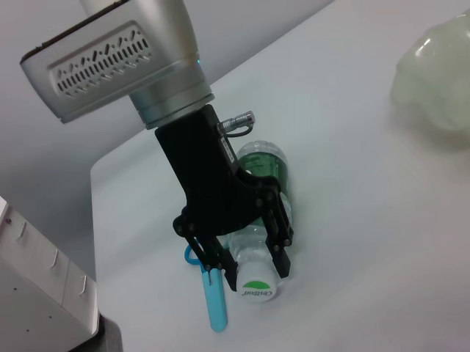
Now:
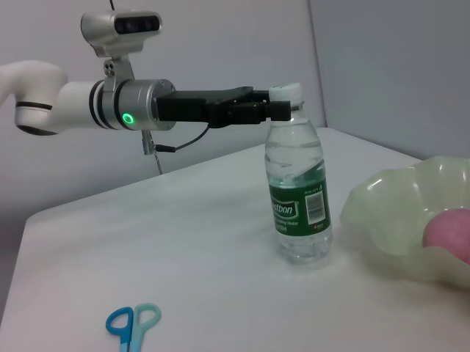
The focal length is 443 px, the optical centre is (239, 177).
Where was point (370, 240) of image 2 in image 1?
[426, 118]
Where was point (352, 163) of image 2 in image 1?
[395, 22]
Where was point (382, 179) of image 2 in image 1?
[430, 38]
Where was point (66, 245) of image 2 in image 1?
[131, 187]
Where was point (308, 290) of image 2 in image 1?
[370, 182]
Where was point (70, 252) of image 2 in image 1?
[136, 193]
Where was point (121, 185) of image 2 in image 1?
hidden
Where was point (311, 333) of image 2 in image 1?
[381, 227]
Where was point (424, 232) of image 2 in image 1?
out of view
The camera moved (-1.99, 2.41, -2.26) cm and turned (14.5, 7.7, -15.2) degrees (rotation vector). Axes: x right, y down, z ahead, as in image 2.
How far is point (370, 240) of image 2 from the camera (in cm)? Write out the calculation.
Same point in image 1: (426, 118)
Lens distortion: small
Corrected for the turn = (426, 118) rotated by (-14.5, -7.7, 15.2) degrees = (355, 272)
Shift in y = 272 − 240 = 32 px
Pixels from centre = 272 − 177 = 95 px
Depth = (focal length × move down − pixels from centre × move ahead) / shift = (443 × 2.41 − 95 × (-2.26)) / 32 = (1067.63 − (-214.7)) / 32 = 1282.33 / 32 = 40.1 cm
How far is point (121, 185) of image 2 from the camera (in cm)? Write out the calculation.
Same point in image 1: hidden, so can't triangulate
Depth by eye ≈ 86.2 cm
